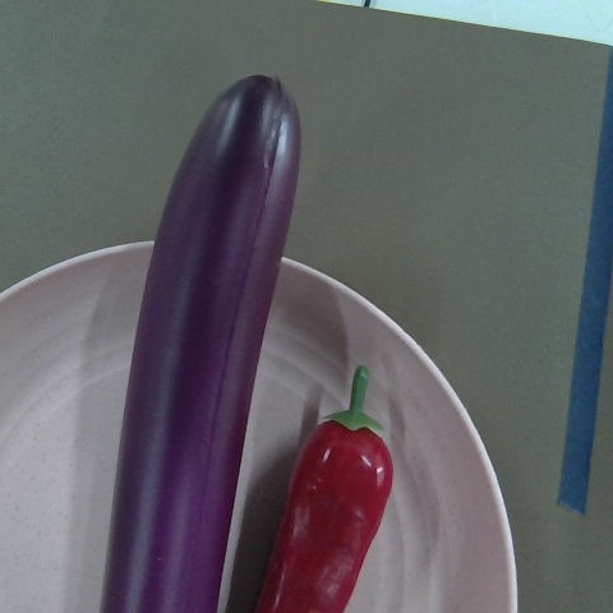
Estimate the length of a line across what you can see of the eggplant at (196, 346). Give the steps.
Actual span ≈ 3.7 cm
Edge pixels: (136, 335), (258, 358)
Span in pixels = sqrt((258 - 136)^2 + (358 - 335)^2) = 124 px
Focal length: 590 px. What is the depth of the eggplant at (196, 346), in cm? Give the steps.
Distance from the camera = focal length * actual span / span in pixels = 590 * 3.7 / 124 = 17.6 cm
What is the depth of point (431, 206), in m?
0.240
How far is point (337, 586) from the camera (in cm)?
19.3
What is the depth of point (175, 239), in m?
0.170
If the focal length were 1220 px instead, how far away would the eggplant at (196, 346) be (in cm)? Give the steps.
Distance from the camera = focal length * actual span / span in pixels = 1220 * 3.7 / 124 = 36.4 cm
